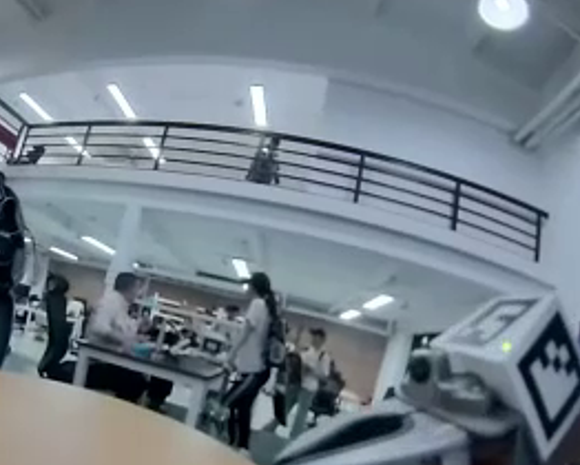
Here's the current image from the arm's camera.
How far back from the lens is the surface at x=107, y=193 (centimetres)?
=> about 347.2 cm
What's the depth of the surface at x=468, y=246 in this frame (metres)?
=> about 3.735 m
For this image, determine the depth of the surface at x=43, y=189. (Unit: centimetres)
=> about 343.9 cm
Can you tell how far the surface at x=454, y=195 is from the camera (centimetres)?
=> about 409.5 cm
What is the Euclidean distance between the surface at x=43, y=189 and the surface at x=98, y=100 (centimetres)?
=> about 214.6 cm
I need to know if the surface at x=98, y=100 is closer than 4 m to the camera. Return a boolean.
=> false
